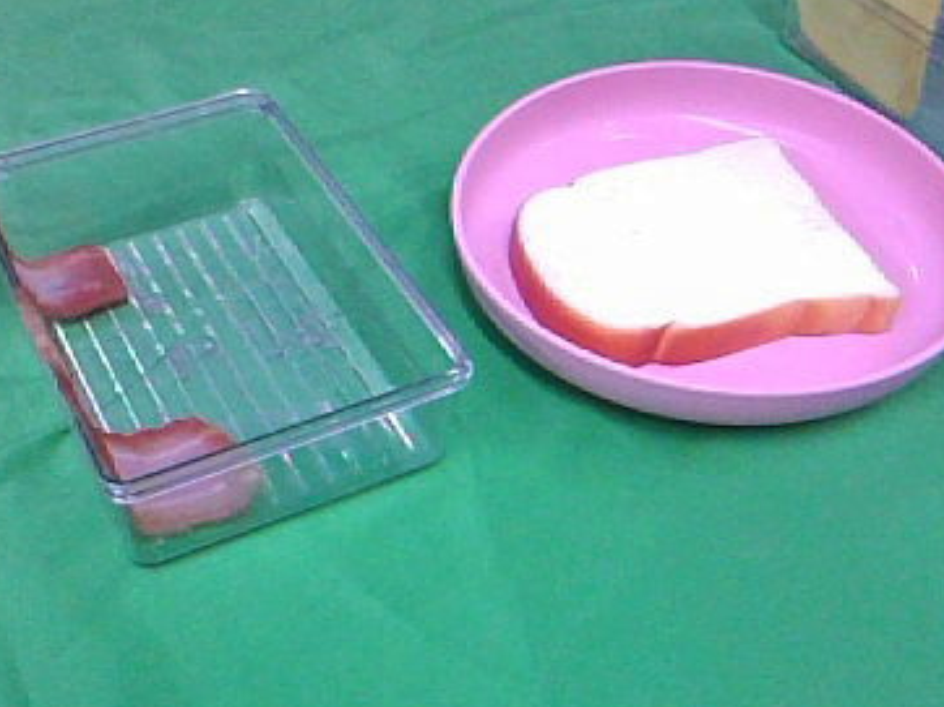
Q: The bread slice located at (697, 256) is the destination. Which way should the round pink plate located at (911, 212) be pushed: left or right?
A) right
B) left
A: B
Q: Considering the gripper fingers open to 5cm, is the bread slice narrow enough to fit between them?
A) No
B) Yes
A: A
